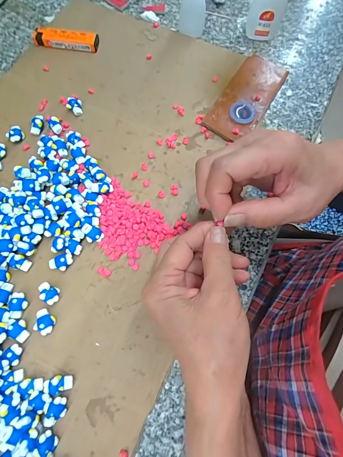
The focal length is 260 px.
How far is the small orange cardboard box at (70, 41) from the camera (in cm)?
33.3
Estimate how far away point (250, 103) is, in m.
0.31
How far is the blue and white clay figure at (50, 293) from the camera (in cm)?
23.5
